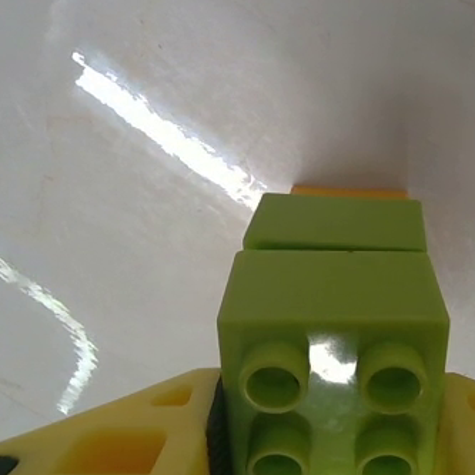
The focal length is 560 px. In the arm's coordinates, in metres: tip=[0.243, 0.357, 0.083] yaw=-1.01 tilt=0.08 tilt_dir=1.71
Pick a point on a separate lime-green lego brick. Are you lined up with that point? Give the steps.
Separate lime-green lego brick: pixel (333, 338)
Spot straight below the gripper: (330, 397)
Offset right in the image ≈ 0.001 m
Offset up in the image ≈ 0.020 m
Image right, in the arm's axes = (cos(yaw), sin(yaw)) = (cos(-1.01), sin(-1.01)) = (0.532, -0.847)
Image up, in the arm's axes = (-sin(yaw), cos(yaw)) = (0.847, 0.532)
Move = offset right * image right + offset up * image up = 0.001 * (0.532, -0.847) + 0.020 * (0.847, 0.532) = (0.017, 0.010) m
New position = tip + move = (0.243, 0.357) + (0.017, 0.010) = (0.260, 0.367) m
Distance to move = sqrt(0.017^2 + 0.010^2) = 0.01972 m
Lined up (within 0.02 m)? 0.01972 < 0.02, so yes
